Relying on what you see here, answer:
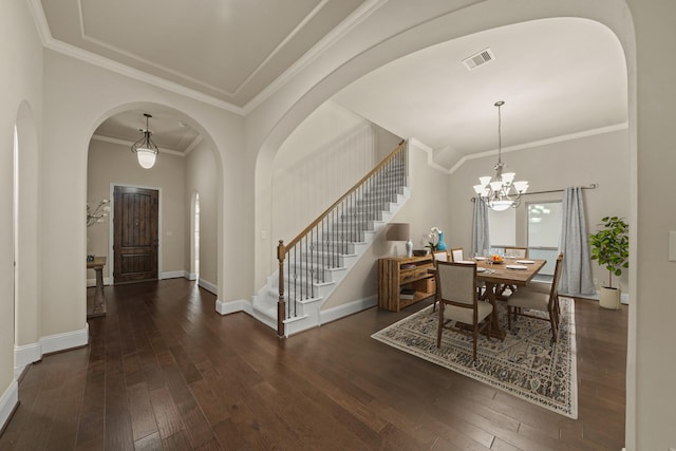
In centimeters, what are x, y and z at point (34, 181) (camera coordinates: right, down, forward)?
(-287, -42, 241)

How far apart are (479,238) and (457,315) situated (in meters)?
4.35

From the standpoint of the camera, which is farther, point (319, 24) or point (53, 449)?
point (319, 24)

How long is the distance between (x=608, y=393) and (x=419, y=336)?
1.56 meters

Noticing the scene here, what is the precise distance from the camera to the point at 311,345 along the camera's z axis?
9.34 ft

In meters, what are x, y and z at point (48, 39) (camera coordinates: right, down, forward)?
(-2.90, -1.86, 2.55)

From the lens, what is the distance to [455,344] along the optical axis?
2.83 meters

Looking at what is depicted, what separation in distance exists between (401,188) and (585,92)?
2.94m

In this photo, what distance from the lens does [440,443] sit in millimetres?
1559

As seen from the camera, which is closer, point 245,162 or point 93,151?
point 245,162

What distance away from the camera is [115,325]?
11.0ft

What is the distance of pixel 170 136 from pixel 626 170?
929 centimetres

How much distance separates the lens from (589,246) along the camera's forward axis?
4.97 metres

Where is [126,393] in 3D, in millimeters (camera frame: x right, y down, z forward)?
(-1677, 1330, 2020)

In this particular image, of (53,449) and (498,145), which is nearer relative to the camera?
(53,449)

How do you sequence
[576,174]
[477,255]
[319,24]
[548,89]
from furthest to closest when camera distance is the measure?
[477,255] → [576,174] → [548,89] → [319,24]

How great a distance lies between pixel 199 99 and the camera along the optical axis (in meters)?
3.65

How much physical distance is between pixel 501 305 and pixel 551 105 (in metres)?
3.29

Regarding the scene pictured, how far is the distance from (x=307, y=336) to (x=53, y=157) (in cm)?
332

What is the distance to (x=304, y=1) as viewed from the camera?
2.18 m

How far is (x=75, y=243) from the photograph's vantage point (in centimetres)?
276

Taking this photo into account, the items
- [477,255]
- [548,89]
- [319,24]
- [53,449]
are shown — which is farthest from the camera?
[477,255]

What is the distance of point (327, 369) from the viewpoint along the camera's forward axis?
7.80ft
